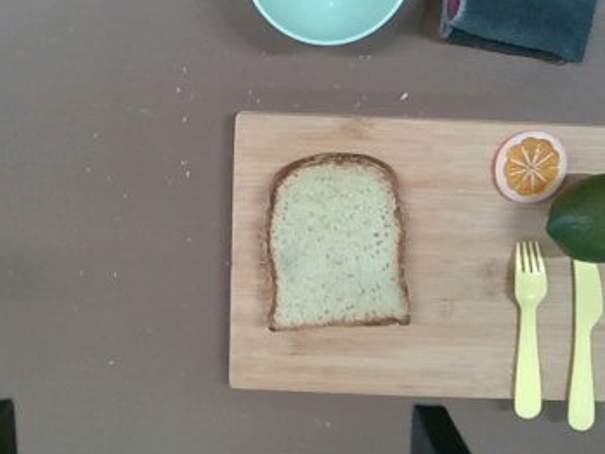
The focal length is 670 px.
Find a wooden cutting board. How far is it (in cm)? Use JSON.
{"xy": [455, 354], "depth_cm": 56.6}
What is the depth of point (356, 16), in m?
0.488
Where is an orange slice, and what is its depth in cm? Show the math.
Location: (531, 160)
Edges: (494, 166), (565, 166)
Size in pixels = 565 - 494 = 71 px
Physical size ≈ 5.5 cm
Distance from the camera = focal length · physical size / size in pixels = 670 · 5.5 / 71 = 51.9 cm
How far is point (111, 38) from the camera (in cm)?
52.8
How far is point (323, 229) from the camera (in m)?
0.542
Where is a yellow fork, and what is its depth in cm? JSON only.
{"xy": [531, 286], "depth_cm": 53.9}
